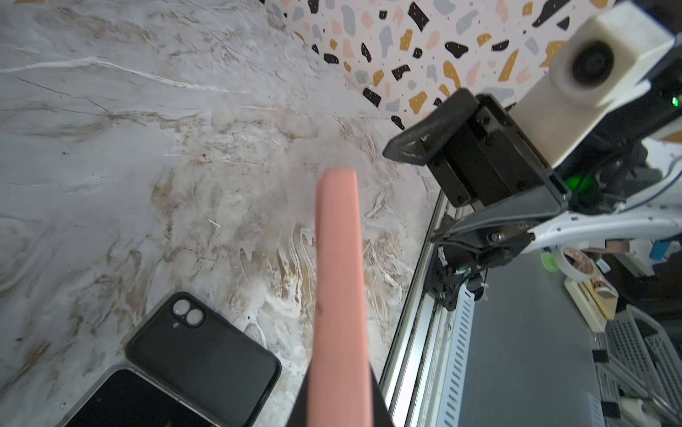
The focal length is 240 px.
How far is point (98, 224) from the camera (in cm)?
27.4
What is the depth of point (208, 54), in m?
0.446
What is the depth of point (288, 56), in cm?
54.8
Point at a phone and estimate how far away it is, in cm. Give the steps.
Location: (195, 353)
Edges: (149, 319), (264, 403)
Size in pixels = √((264 − 149)² + (403 − 319)²) = 142 px
Actual size ≈ 15.0 cm
Distance from the camera = focal length × actual size / size in pixels = 240 × 15.0 / 142 = 25.4 cm
